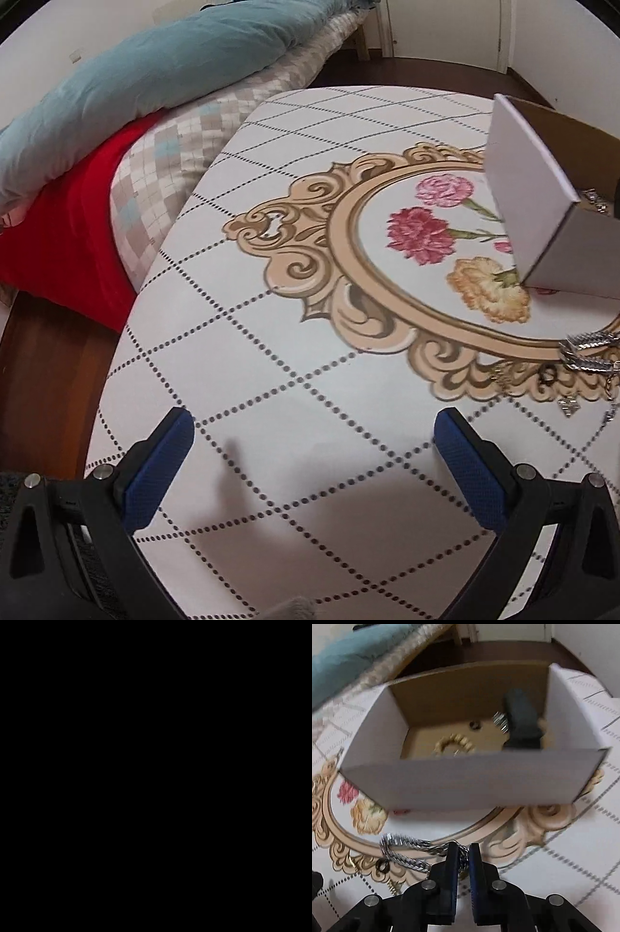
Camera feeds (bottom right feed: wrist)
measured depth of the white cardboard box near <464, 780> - 11.1 centimetres
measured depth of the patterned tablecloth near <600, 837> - 11.4 centimetres
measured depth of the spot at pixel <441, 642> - 171.2 centimetres
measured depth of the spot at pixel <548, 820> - 13.1 centimetres
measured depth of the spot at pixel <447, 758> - 9.4 centimetres
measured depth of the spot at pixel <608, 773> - 14.3 centimetres
